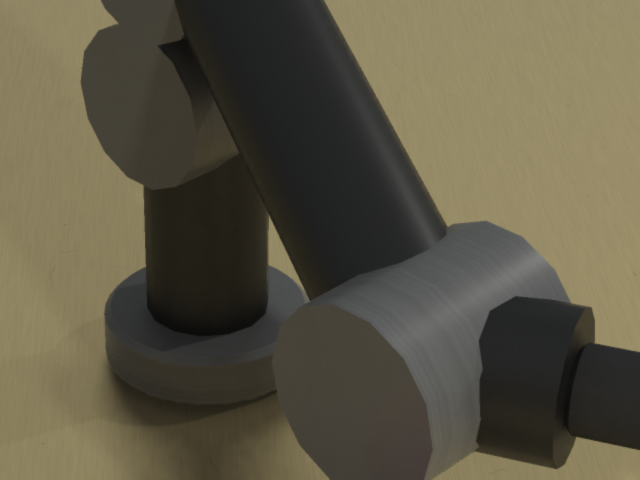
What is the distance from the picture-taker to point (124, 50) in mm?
1072

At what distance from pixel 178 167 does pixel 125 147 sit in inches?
1.76

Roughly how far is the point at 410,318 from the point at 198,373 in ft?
1.066

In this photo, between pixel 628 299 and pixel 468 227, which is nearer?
pixel 468 227

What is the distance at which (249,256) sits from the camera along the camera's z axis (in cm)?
114.5

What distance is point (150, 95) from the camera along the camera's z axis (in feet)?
3.511

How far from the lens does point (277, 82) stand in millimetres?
953

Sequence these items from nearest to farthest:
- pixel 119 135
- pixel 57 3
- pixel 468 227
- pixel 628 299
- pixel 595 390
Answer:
pixel 595 390
pixel 468 227
pixel 119 135
pixel 628 299
pixel 57 3

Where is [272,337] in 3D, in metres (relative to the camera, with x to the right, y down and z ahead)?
(-0.028, 0.058, 1.161)

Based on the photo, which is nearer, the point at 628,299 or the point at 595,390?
the point at 595,390

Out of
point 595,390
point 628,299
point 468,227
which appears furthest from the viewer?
point 628,299

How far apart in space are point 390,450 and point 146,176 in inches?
12.12

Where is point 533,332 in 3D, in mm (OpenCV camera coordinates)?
(94, 41, 849)

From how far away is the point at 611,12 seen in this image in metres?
1.682

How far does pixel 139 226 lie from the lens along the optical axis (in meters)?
1.343

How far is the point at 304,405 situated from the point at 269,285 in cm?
33.2

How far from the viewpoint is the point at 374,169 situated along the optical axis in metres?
0.917

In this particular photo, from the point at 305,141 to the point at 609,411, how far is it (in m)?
0.200

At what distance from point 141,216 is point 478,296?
532 millimetres

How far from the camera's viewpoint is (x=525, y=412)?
843 millimetres

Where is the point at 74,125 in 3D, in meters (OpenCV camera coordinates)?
(-0.187, -0.087, 1.475)

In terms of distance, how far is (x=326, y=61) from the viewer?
0.961 metres

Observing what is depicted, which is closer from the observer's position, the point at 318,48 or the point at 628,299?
the point at 318,48
